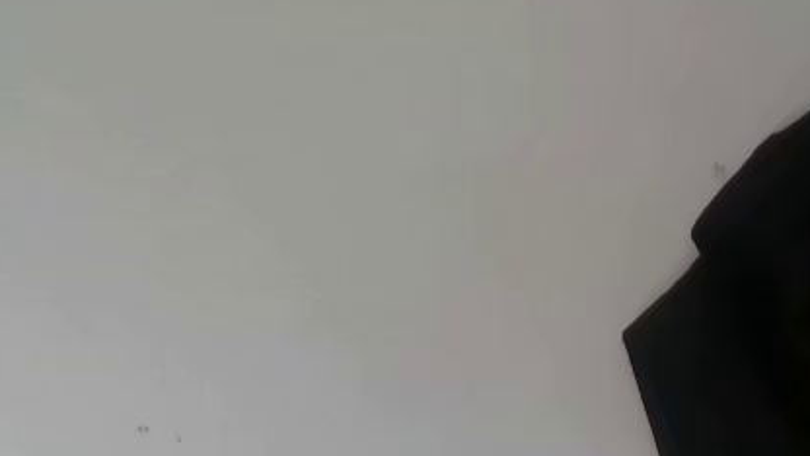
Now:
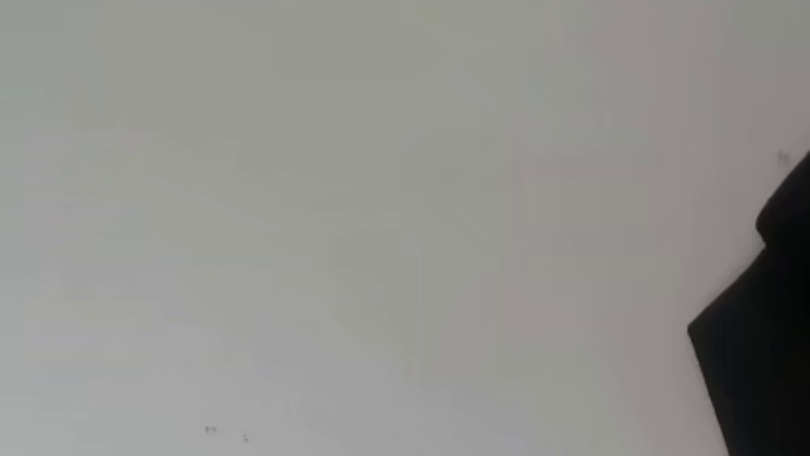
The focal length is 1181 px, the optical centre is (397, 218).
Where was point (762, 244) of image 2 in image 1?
[697, 253]
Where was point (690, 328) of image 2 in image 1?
[624, 335]
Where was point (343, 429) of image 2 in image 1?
[279, 431]
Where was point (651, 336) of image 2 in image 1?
[586, 342]
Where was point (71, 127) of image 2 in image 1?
[7, 121]
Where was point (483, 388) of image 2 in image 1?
[420, 392]
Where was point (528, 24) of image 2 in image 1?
[472, 30]
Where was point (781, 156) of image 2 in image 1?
[717, 168]
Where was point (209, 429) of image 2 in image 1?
[142, 430]
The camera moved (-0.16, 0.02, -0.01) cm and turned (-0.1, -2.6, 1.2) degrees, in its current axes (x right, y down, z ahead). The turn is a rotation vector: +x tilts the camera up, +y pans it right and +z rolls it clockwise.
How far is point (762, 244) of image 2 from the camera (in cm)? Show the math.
Match in image 1: (697, 253)
Lens distortion: small
Corrected for the turn = (697, 253) rotated by (0.1, 2.6, -1.2) degrees = (755, 244)
Parallax in x = 755 − 762 = -7 px, too small to triangulate
Depth by eye ≈ 27.9 cm
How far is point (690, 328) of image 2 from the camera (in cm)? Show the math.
Match in image 1: (624, 335)
Lens distortion: small
Corrected for the turn = (624, 335) rotated by (0.1, 2.6, -1.2) degrees = (682, 329)
Parallax in x = 682 − 690 = -8 px, too small to triangulate
Depth by eye ≈ 27.8 cm
